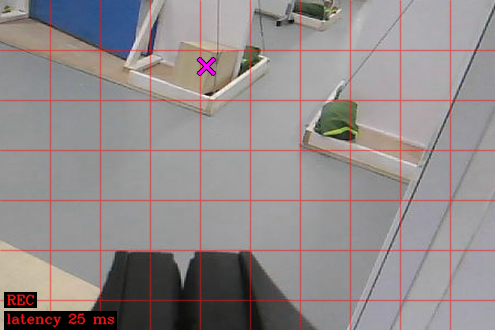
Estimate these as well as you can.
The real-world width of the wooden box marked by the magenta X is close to 29 cm.
